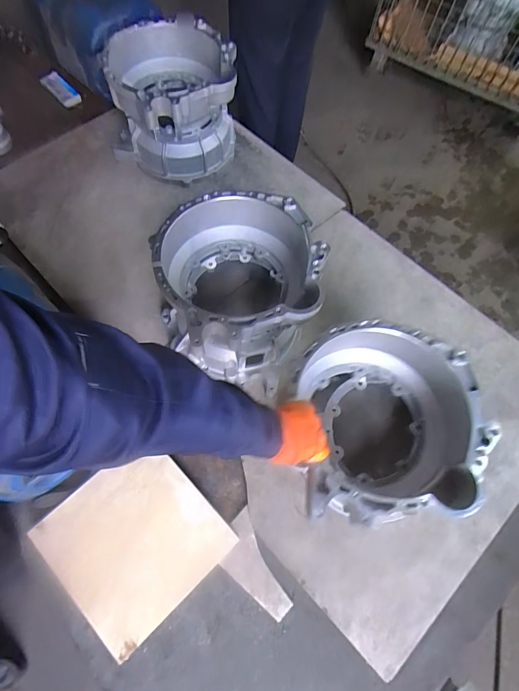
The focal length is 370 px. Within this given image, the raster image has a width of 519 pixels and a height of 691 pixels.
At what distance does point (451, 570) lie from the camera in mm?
737

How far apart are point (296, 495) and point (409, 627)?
0.302m

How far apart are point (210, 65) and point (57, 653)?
171.4cm

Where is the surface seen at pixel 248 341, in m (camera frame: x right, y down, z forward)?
(-0.027, -0.007, 0.800)

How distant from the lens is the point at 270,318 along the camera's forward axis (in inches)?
27.16

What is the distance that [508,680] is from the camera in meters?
1.001

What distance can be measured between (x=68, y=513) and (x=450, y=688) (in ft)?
2.836

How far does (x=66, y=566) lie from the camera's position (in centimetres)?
68.1

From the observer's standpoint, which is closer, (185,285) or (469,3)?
(185,285)

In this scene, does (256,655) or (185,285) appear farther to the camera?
(185,285)

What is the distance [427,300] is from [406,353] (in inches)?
15.31

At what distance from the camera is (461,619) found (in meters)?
0.710

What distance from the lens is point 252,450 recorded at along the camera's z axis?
1.495ft

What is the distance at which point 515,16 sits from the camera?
1516mm

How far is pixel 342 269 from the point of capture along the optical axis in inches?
40.96

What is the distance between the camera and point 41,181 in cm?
117.2

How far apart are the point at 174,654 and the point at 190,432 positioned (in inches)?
21.67

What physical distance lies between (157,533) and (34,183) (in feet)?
3.666

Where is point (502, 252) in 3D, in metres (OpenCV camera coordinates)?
(1.006, -0.383, 1.648)

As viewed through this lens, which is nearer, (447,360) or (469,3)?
(447,360)

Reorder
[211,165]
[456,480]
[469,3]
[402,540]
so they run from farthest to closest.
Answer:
[469,3]
[211,165]
[402,540]
[456,480]

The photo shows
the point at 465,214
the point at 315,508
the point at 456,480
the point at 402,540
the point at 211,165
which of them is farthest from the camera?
the point at 465,214

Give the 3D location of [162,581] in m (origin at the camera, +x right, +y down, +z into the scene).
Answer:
(-0.190, 0.458, 0.689)
